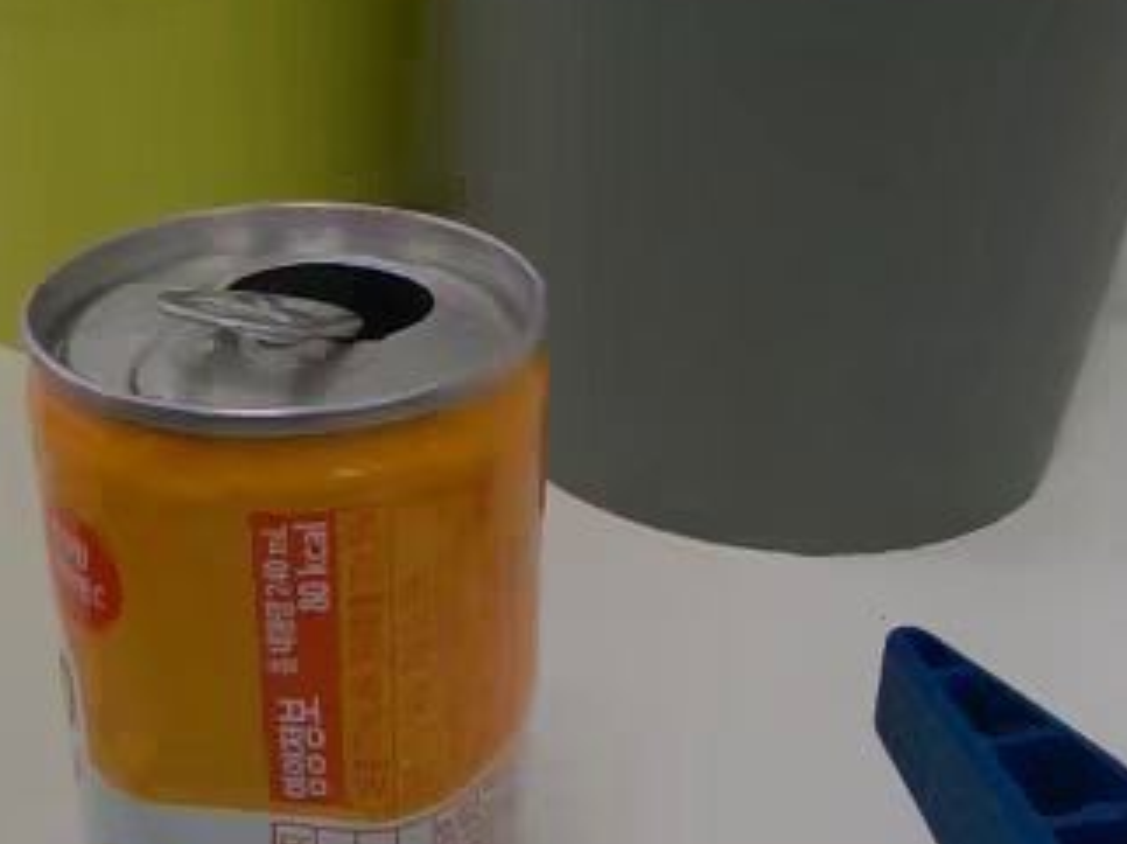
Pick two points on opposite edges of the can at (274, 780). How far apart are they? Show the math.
Real span ≈ 4.5 cm
Edge pixels: (82, 780), (516, 780)
Span in the image = 516 - 82 = 434 px
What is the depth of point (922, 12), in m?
0.266
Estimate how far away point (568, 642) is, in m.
0.294
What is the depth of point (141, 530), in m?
0.120
